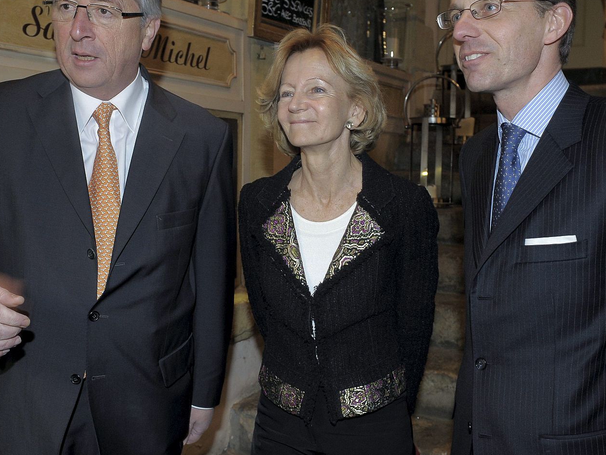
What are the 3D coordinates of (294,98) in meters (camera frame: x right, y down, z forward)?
(-0.03, -0.40, 1.94)

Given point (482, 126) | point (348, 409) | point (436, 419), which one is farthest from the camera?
point (482, 126)

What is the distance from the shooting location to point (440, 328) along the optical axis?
3621 millimetres

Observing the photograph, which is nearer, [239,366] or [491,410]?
[491,410]

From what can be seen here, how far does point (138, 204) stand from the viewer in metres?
1.61

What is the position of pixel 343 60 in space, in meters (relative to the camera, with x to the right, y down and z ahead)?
(0.12, -0.51, 1.94)

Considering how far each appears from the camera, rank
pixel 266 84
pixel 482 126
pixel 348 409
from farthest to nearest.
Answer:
pixel 482 126 > pixel 266 84 > pixel 348 409

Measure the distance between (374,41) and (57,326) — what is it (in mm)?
4807

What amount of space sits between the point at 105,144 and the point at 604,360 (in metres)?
1.28

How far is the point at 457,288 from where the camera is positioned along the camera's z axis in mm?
3904

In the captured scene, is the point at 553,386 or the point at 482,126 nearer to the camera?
the point at 553,386

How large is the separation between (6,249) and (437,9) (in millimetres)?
5740

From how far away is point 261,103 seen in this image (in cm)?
216

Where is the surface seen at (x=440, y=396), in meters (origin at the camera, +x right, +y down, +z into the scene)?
(0.67, 0.83, 3.18)

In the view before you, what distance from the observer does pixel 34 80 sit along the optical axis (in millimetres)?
1647

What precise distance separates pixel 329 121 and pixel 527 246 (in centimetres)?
73

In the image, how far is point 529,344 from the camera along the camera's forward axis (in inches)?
57.3

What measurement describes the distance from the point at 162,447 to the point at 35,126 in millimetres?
898

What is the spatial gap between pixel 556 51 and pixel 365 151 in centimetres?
72

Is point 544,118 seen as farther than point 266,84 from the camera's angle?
No

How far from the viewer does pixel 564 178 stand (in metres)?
1.43

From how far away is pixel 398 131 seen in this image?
5.89 m

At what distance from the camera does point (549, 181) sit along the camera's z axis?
143 cm
